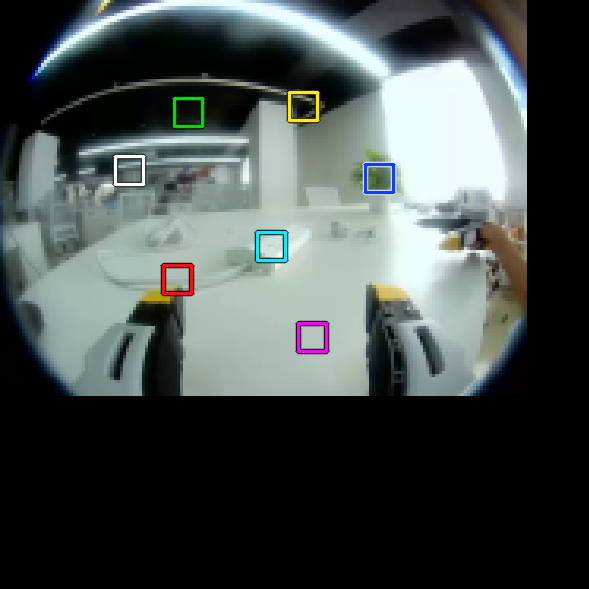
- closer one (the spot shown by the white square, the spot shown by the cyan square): the spot shown by the cyan square
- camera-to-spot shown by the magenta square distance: 10.8 centimeters
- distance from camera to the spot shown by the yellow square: 320.2 centimeters
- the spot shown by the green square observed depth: 304.3 centimeters
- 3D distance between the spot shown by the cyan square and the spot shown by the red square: 15.8 centimeters
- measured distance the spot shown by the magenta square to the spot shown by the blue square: 91.7 centimeters
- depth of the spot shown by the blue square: 79.7 centimeters
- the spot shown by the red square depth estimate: 20.1 centimeters
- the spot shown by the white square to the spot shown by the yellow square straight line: 479.4 centimeters
